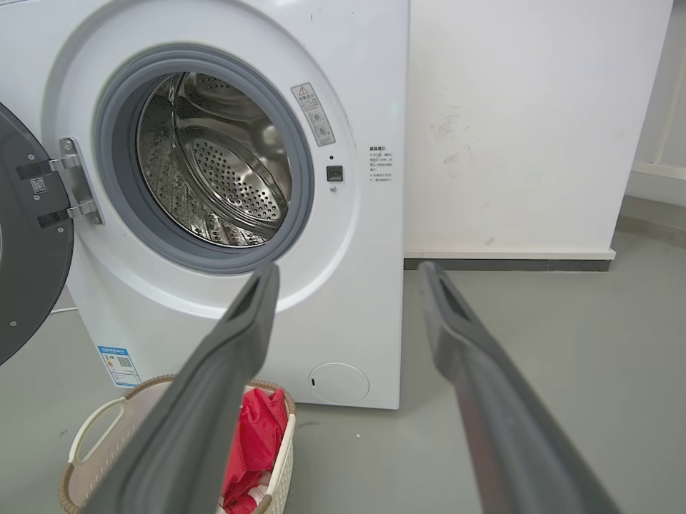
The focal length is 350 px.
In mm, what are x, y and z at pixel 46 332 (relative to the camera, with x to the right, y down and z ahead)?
(-860, 219, 999)

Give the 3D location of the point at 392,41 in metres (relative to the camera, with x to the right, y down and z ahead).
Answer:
(0.056, -0.244, 0.394)

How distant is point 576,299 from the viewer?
99.1 cm

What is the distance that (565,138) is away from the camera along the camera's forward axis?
3.092ft

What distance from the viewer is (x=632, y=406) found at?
669 millimetres

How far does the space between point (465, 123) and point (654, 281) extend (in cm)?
75.6

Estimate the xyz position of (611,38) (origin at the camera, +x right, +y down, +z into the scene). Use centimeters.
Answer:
(65.0, -53.0, 82.2)

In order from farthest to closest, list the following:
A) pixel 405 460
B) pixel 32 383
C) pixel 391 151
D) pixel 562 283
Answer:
pixel 562 283 → pixel 32 383 → pixel 405 460 → pixel 391 151

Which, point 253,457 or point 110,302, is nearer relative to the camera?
point 253,457

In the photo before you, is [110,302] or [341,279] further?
[110,302]

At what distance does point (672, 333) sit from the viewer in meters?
0.84

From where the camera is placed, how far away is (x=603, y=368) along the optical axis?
760 mm

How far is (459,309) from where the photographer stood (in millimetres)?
91

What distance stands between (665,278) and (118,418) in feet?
4.76

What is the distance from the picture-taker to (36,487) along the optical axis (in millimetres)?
593

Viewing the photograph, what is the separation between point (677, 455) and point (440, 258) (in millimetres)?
712

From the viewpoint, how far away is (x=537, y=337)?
0.87m

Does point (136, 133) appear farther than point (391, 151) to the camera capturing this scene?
Yes

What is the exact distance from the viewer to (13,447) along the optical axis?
26.27 inches

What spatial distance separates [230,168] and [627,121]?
104.4cm

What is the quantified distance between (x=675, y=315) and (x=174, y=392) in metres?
1.24

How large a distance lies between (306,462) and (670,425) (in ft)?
2.21

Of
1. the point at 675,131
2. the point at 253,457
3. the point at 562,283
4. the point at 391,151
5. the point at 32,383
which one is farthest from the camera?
the point at 675,131
